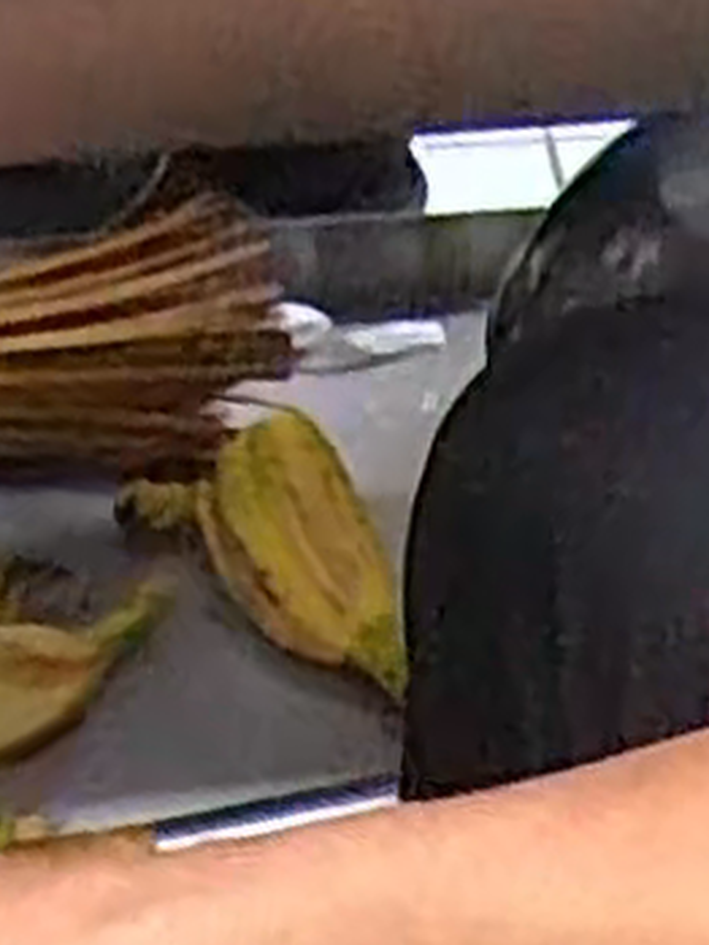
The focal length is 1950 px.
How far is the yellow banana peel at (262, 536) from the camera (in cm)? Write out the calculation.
Opposite edges: (129, 487), (400, 702)
True size ≈ 13.3 cm
Size in pixels = √((400 - 129)² + (702 - 487)²) = 346 px
Distance from the camera = focal length × true size / size in pixels = 1950 × 13.3 / 346 = 75.0 cm
